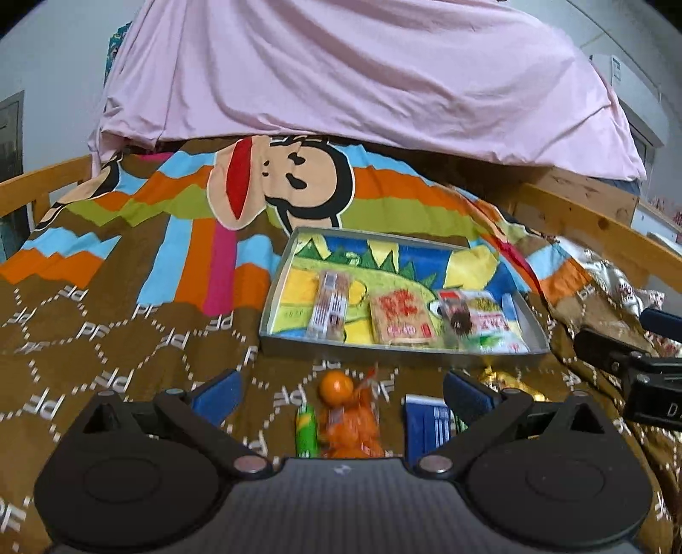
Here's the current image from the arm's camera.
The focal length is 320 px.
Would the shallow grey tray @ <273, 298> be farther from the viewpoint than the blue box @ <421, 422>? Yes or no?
Yes.

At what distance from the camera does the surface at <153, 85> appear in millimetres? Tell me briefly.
Roughly 573 mm.

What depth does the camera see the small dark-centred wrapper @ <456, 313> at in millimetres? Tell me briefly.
About 395 mm from the camera.

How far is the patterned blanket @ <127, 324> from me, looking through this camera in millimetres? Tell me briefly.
Roughly 286 mm.

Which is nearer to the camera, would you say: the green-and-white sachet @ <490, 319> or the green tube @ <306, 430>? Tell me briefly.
That would be the green tube.

